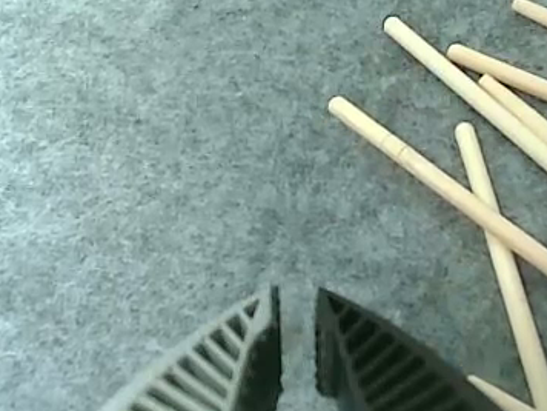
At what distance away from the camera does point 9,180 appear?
0.21m

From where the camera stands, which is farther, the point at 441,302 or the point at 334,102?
the point at 334,102

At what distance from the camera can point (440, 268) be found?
0.594 feet

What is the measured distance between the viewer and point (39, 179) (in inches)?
8.25

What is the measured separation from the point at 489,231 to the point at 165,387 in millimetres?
107

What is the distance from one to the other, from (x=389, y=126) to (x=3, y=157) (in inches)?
4.51

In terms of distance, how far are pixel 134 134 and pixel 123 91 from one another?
0.02 metres

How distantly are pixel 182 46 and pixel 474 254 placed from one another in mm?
112

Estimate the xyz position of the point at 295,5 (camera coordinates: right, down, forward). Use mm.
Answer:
(7, -65, 223)

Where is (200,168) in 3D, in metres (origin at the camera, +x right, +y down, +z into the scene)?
(-0.021, -0.011, 0.204)

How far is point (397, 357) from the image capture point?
109 mm

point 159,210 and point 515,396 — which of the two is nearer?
point 515,396

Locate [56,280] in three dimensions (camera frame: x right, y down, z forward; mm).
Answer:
(-59, 20, 195)

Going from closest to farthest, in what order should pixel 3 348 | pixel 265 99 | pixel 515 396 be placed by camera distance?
pixel 515 396 → pixel 3 348 → pixel 265 99

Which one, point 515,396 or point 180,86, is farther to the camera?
point 180,86

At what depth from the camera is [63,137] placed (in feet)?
0.70

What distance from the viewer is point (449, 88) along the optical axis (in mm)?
203

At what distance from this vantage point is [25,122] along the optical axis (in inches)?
8.60

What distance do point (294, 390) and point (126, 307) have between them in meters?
0.05

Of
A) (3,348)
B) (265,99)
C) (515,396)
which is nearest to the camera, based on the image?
(515,396)

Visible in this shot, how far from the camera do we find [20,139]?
0.22 meters

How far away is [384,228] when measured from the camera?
18.8cm

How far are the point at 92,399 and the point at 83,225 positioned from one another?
0.159ft
